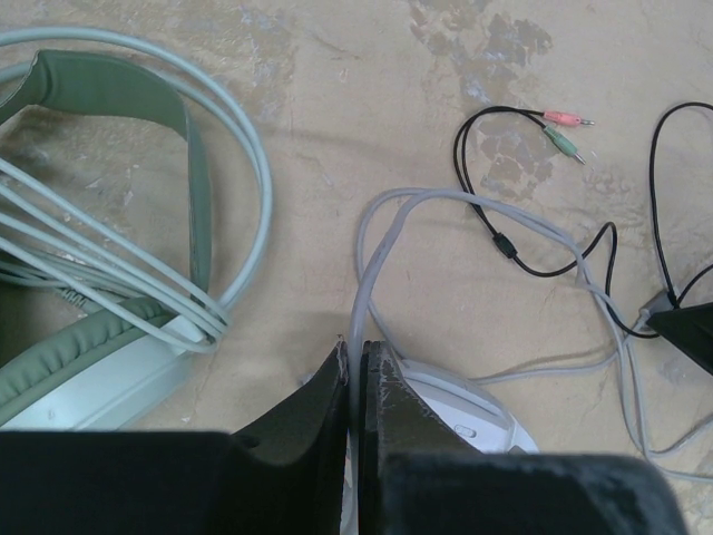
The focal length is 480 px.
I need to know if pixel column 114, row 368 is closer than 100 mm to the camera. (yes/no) no
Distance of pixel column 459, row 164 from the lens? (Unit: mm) around 353 mm
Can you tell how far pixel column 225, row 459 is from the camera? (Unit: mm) around 37 mm
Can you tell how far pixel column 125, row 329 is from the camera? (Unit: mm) around 213 mm
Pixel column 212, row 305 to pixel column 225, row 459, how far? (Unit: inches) around 8.1 in
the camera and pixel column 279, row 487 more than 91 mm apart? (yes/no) no
